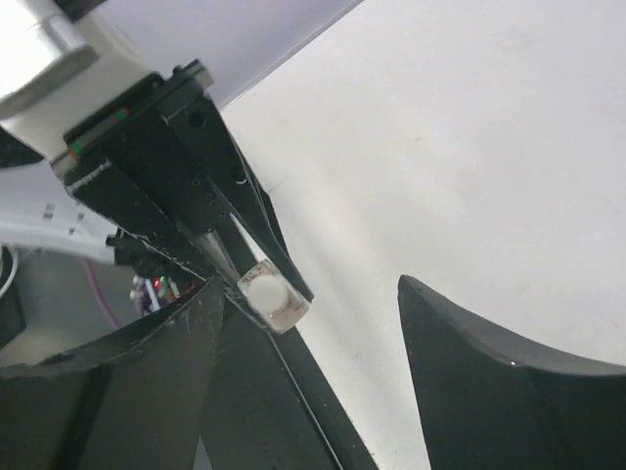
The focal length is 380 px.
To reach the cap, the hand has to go left.
